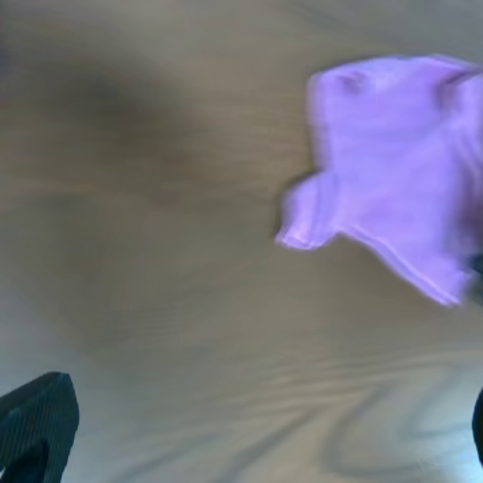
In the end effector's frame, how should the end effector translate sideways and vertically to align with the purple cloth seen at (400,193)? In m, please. right by 0.139 metres and down by 0.088 metres
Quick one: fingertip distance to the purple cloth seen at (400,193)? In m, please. 0.410 metres
